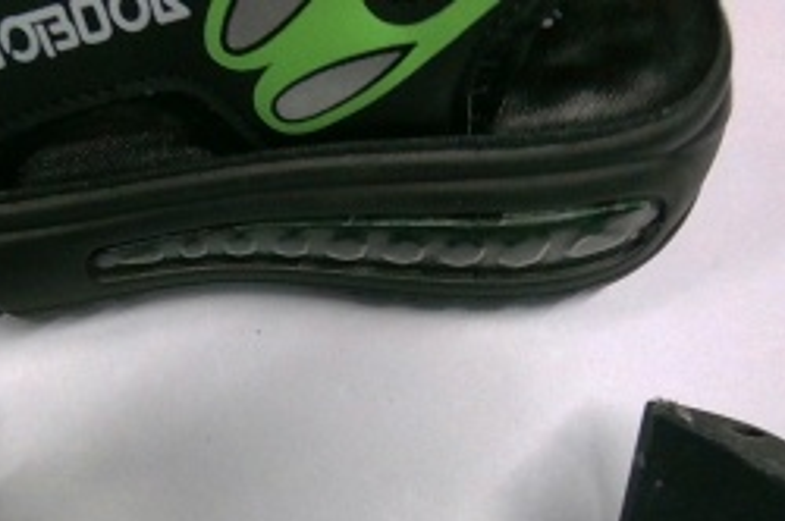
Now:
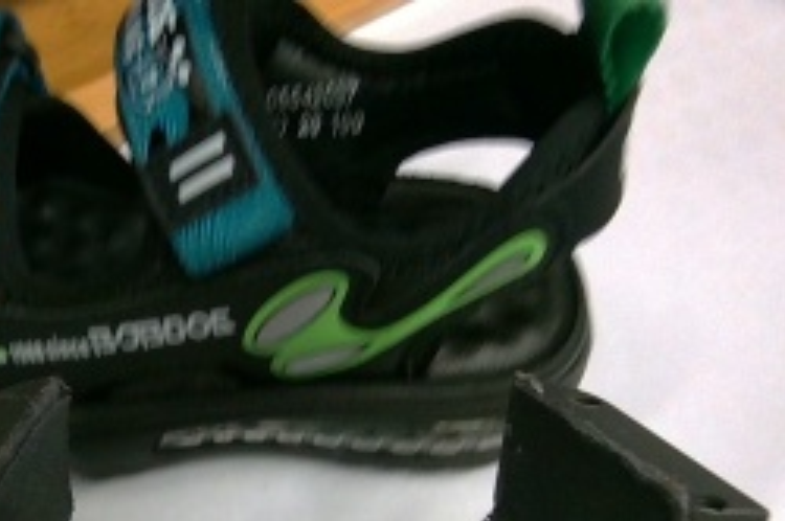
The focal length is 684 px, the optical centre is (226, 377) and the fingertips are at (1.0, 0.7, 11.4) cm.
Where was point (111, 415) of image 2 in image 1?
[19, 213]
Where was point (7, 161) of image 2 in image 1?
out of view
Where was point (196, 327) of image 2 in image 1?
[125, 7]
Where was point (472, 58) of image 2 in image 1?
out of view
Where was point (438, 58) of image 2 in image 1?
out of view
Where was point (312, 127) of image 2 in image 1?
out of view
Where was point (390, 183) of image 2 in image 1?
out of view
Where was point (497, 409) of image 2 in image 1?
[602, 183]
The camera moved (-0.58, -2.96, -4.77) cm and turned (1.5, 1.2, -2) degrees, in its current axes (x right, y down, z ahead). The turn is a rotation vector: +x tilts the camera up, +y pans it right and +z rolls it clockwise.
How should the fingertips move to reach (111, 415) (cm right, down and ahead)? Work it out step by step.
Same point in image 1: (19, 213)
Lens distortion: small
Corrected for the turn = (19, 213) rotated by (-1.5, -1.2, 2) degrees = (10, 223)
Parallax in y = 223 - 415 = -192 px
Pixels from centre = 223 - 377 = -154 px
Depth = (focal length * move down - pixels from centre * move ahead) / parallax = (684 * (-2.96) - (-154) * (-4.77)) / (-192) = (-2024.64 - 734.58) / (-192) = -2759.22 / (-192) = 14.4 cm
Right of the camera = (x - centre x) * depth / focal length = (111 - 226) * 14.4 / 684 = -2.4 cm
Down from the camera = (y - centre y) * depth / focal length = (415 - 377) * 14.4 / 684 = 0.8 cm
Offset = (right, down, depth) - fingertips = (-2.4, 0.8, 14.4) - (1.0, 0.7, 11.4) = (-3.4, 0.1, 3.0) cm
Between the fingers? no
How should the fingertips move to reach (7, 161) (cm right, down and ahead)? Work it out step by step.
Same point in image 1: out of view, so can't triangulate
Estimated depth ≈ 13.7 cm
Right of the camera = (x - centre x) * depth / focal length = (7 - 226) * 13.7 / 684 = -4.4 cm
Down from the camera = (y - centre y) * depth / focal length = (161 - 377) * 13.7 / 684 = -4.3 cm
Offset = (right, down, depth) - fingertips = (-4.4, -4.3, 13.7) - (1.0, 0.7, 11.4) = (-5.4, -5.0, 2.3) cm
Between the fingers? no
